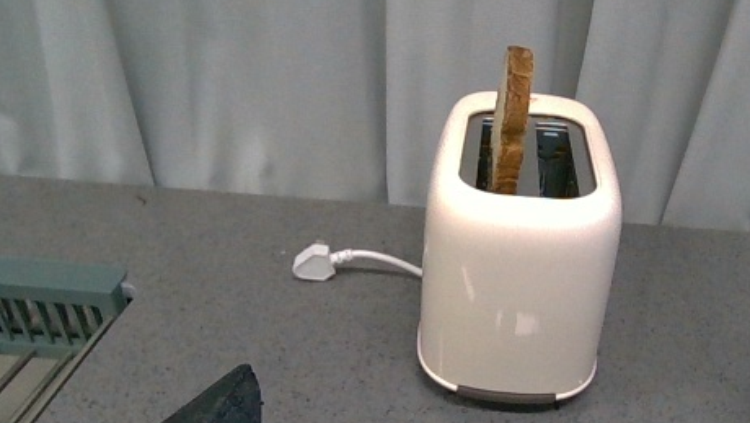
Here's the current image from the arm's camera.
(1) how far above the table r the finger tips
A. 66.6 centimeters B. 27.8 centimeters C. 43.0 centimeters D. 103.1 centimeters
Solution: B
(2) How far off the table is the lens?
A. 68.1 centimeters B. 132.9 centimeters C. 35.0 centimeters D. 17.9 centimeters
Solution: C
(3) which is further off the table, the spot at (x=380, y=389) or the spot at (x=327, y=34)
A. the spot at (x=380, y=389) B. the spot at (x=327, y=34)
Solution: B
